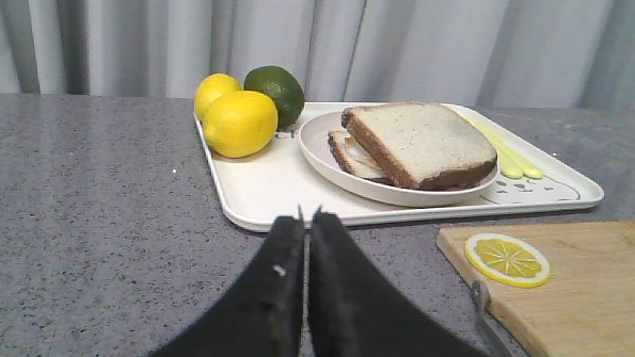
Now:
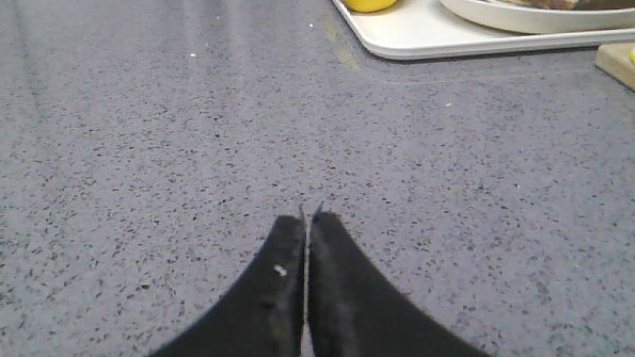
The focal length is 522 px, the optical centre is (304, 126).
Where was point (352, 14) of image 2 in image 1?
[219, 161]
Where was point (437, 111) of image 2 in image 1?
hidden
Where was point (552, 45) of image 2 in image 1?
[400, 219]
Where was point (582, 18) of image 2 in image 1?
[426, 197]
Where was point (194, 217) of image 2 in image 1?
out of view
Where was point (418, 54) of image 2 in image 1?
hidden
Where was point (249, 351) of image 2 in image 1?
on the gripper
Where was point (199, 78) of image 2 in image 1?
[32, 255]
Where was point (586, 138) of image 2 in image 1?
hidden
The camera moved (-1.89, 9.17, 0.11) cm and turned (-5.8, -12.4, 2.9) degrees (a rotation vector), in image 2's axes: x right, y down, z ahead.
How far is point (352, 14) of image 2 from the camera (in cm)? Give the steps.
Match in image 1: (219, 161)
Lens distortion: small
Corrected for the turn = (219, 161) rotated by (5.8, 12.4, -2.9) degrees = (333, 109)
Disparity in y = 109 - 14 = 95 px
Pixels from centre = 109 - 126 = -17 px
Depth = (focal length * move down - pixels from centre * move ahead) / disparity = (522 * 9.17 - (-17) * 0.11) / 95 = (4786.74 - (-1.87)) / 95 = 4788.61 / 95 = 50.4 cm
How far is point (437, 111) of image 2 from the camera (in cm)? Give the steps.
Match in image 1: hidden, so can't triangulate
Depth: about 32.9 cm
